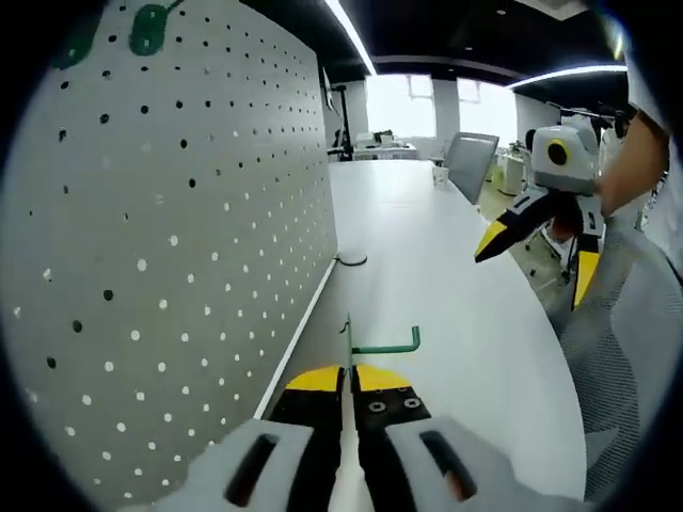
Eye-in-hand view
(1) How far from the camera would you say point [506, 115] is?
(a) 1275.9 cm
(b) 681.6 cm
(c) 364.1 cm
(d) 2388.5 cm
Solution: (c) 364.1 cm
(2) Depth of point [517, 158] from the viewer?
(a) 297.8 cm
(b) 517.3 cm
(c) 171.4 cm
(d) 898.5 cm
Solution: (a) 297.8 cm
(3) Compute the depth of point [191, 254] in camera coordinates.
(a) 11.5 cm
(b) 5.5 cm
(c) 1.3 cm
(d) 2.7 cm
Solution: (a) 11.5 cm
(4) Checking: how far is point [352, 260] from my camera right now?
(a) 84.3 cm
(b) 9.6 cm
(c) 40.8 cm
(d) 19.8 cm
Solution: (c) 40.8 cm
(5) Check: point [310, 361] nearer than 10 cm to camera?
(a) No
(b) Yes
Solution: (a) No
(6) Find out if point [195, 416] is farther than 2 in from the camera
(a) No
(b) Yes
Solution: (b) Yes
